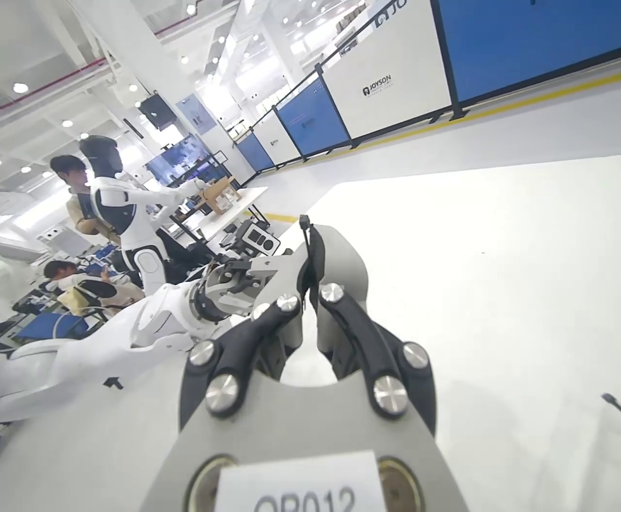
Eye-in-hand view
camera range gap the spot at pixel (499,215) over the spot at pixel (353,389):
0.29 meters
estimated depth of the spot at pixel (58,190):
4.02 meters
the spot at pixel (448,50) vs the spot at pixel (436,269) depth delta:
1.57 meters
camera depth of the spot at pixel (514,235):
0.31 meters
the spot at pixel (89,419) distance from lens:
1.91 meters
